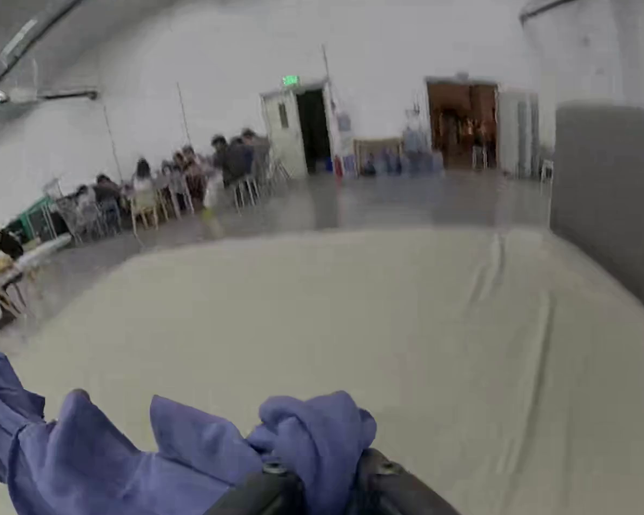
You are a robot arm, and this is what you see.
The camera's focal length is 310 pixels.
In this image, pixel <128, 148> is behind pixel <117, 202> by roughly 7 ft.
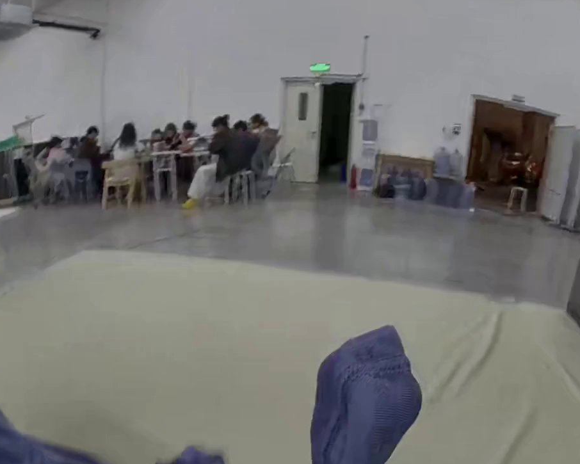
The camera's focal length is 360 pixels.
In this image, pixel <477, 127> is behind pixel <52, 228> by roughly 7 ft.
